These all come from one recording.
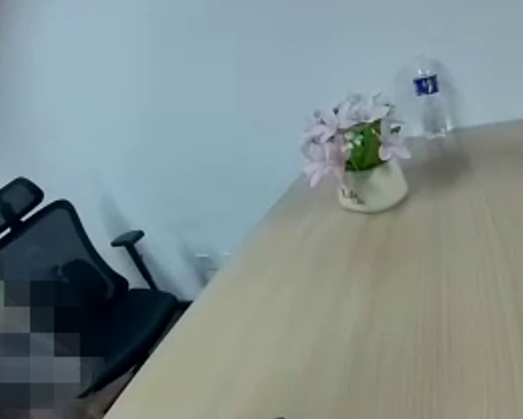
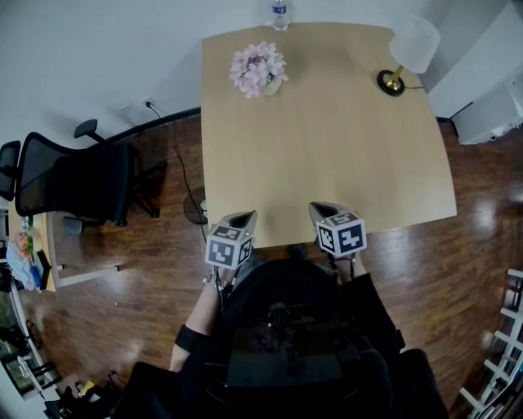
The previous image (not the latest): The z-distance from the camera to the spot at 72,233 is 135 centimetres.
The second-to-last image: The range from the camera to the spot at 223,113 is 108 centimetres.
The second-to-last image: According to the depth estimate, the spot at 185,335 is 41 centimetres from the camera.
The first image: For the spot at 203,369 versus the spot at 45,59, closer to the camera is the spot at 203,369.
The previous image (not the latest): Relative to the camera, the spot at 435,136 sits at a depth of 75 centimetres.
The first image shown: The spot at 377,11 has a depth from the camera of 72 centimetres.
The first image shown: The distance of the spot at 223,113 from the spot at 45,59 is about 111 centimetres.
